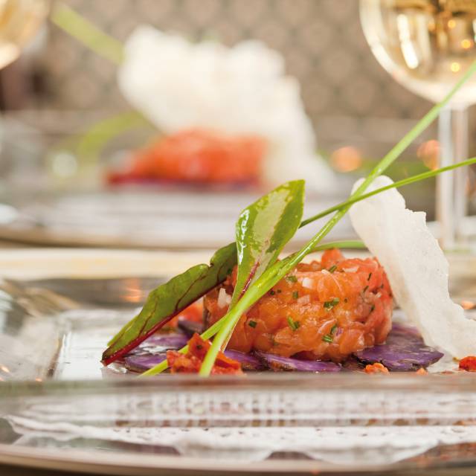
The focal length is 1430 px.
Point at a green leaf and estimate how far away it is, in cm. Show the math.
Location: (172, 301)
Edges: (102, 359), (236, 248)
Apparent size = sqrt((236 - 102)^2 + (359 - 248)^2) = 174 px
Real size ≈ 6.6 cm
Depth = focal length * real size / apparent size = 1430 * 6.6 / 174 = 54.2 cm
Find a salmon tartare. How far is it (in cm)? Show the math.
Location: (312, 310)
Edges: (205, 323), (391, 300)
Apparent size = sqrt((391 - 205)^2 + (323 - 300)^2) = 187 px
Real size ≈ 7.0 cm
Depth = focal length * real size / apparent size = 1430 * 7.0 / 187 = 53.5 cm
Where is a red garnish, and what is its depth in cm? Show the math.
Location: (198, 358)
Edges: (166, 355), (240, 364)
Apparent size = sqrt((240 - 166)^2 + (364 - 355)^2) = 75 px
Real size ≈ 2.6 cm
Depth = focal length * real size / apparent size = 1430 * 2.6 / 75 = 49.6 cm
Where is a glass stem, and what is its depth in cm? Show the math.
Location: (452, 179)
Edges: (451, 248), (454, 108)
Apparent size = sqrt((454 - 451)^2 + (248 - 108)^2) = 140 px
Real size ≈ 7.6 cm
Depth = focal length * real size / apparent size = 1430 * 7.6 / 140 = 77.6 cm
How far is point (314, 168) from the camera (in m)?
1.167
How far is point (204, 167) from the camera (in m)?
1.144
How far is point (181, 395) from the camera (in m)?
0.444
